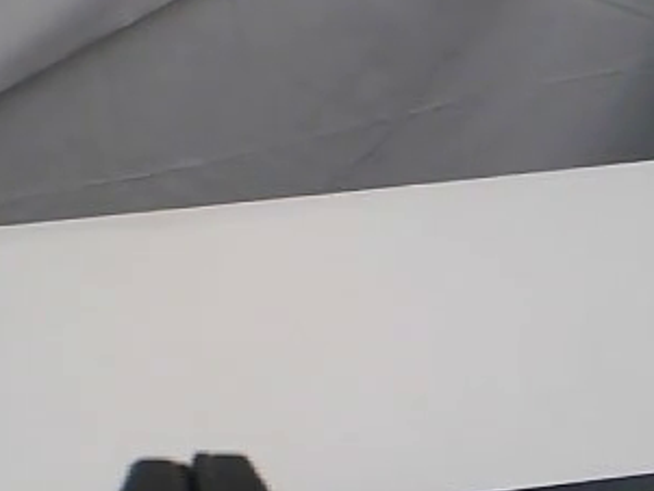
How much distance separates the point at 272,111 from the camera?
40.36 inches

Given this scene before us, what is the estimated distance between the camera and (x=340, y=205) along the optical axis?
63.3cm

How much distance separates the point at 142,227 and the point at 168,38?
0.389 m

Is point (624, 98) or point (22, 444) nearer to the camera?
point (22, 444)

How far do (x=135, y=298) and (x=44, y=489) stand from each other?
0.147m

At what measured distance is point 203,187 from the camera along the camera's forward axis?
41.02 inches

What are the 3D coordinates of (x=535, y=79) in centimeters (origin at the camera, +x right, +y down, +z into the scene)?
(19.8, -16.0, 108.5)

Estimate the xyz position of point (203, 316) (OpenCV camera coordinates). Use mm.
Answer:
(-62, 35, 532)

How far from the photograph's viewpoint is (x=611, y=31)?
1.072 metres

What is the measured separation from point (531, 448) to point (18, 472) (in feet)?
0.690

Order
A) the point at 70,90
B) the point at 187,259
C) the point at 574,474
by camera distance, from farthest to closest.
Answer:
the point at 70,90 → the point at 187,259 → the point at 574,474

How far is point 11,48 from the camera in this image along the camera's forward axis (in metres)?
0.909

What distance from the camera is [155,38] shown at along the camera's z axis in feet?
3.123

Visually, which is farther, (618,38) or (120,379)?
(618,38)

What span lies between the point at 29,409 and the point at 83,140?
551mm

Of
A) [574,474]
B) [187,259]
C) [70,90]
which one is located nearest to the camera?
[574,474]

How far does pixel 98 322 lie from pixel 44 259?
2.89 inches

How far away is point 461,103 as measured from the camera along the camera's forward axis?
1081 mm

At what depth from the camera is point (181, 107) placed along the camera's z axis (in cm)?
99.2

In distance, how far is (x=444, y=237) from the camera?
601 millimetres

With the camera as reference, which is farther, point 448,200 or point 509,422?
point 448,200

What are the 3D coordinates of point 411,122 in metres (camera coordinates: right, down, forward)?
(0.081, -0.120, 1.077)

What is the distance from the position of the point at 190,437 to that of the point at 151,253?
0.162m
